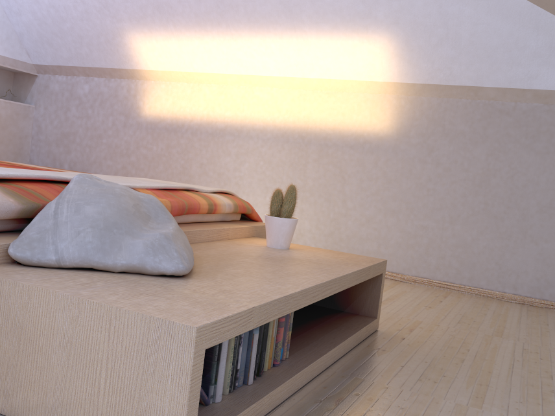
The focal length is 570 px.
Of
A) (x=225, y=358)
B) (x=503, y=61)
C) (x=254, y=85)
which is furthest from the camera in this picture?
(x=254, y=85)

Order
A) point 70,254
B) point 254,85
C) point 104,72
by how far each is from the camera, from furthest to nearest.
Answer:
point 104,72 > point 254,85 > point 70,254

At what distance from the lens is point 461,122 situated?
3.66 m

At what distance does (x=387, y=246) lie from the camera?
3872 millimetres

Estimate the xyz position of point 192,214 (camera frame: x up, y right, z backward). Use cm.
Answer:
(-3, -36, -244)

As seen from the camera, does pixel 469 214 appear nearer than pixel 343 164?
Yes

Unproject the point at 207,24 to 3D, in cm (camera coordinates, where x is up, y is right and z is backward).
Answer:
(129, -49, -406)

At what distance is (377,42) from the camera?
3.62 meters

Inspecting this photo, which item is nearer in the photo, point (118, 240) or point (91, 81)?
point (118, 240)

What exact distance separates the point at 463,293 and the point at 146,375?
2874mm

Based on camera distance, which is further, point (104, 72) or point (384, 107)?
point (104, 72)

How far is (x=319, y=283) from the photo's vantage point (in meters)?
1.71

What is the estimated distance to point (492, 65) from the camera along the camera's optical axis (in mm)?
3423

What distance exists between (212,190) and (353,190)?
1.48 m

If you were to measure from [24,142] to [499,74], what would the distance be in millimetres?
3989

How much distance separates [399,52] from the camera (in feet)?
11.8

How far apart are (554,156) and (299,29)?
70.8 inches

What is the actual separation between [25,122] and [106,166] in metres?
0.93

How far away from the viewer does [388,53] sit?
3.65 metres

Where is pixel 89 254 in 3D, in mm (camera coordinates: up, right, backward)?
(-120, -481, -1487)

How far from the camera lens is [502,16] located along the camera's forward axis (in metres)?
3.19

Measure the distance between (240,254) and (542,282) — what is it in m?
2.23

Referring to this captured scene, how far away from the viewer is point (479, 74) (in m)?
3.49
